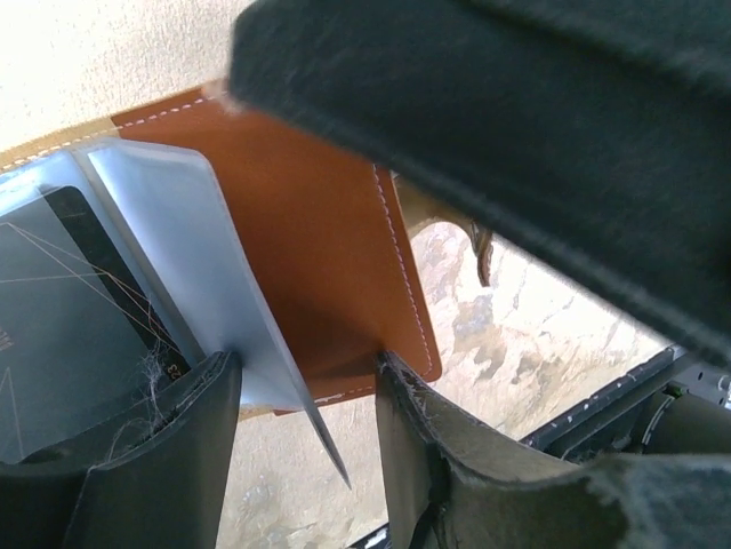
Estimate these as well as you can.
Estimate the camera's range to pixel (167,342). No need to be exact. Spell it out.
fourteen centimetres
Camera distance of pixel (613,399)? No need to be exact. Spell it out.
thirty-one centimetres
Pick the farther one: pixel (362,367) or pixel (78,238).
pixel (362,367)
